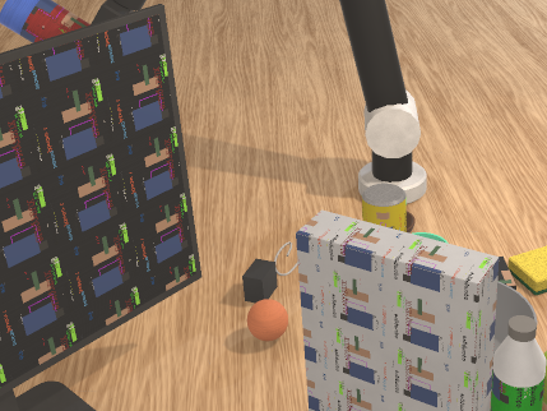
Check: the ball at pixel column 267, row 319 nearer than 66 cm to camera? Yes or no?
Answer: no
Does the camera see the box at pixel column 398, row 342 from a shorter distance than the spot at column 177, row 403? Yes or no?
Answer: yes
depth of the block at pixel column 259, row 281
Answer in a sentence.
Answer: From the lens, the block at pixel column 259, row 281 is about 122.7 cm away.
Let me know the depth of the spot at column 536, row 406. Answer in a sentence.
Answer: The distance between the lens and the spot at column 536, row 406 is 93.7 cm.
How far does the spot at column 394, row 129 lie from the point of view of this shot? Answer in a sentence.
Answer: The camera sees the spot at column 394, row 129 at a depth of 139.5 cm.
